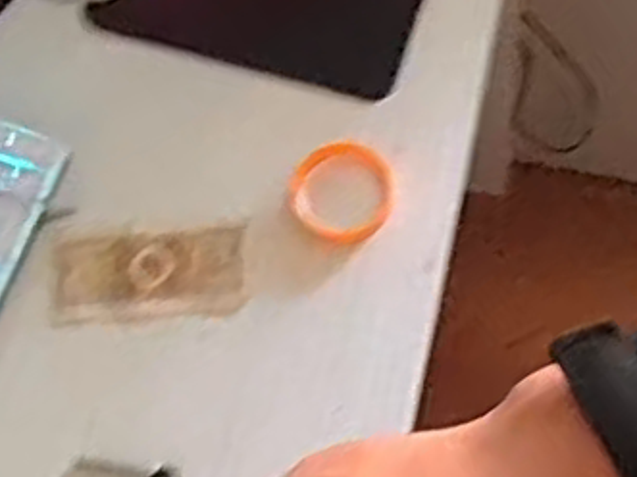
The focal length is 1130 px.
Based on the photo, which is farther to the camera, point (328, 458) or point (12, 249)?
point (12, 249)

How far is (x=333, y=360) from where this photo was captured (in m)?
0.624

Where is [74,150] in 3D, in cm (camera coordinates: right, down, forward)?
(-13.5, -5.0, 65.8)

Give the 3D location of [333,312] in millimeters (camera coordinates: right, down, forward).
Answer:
(9, 41, 628)

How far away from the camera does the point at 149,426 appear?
61.6 centimetres

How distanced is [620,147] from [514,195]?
0.144 meters

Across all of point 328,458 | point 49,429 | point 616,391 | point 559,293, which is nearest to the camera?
point 616,391

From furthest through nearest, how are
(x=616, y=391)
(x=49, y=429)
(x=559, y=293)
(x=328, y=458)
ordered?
(x=559, y=293) → (x=49, y=429) → (x=328, y=458) → (x=616, y=391)

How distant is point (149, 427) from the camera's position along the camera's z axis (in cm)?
61.6

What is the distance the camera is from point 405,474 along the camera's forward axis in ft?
1.073

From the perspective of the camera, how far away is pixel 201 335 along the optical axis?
629mm

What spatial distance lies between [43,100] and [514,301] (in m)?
0.822

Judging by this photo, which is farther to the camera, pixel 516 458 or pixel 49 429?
pixel 49 429

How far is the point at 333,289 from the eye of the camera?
63.0 cm

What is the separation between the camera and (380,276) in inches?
24.84

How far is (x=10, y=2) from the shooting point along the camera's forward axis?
70.6 cm

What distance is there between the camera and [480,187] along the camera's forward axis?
1390 mm

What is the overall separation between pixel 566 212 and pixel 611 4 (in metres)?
0.265

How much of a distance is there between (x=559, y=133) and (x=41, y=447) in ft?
2.567

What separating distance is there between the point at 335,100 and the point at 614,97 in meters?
0.750

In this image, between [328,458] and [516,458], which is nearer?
[516,458]

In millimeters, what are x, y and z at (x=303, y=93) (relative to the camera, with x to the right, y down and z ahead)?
(-9, -84, 656)

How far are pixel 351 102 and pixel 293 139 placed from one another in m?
0.040
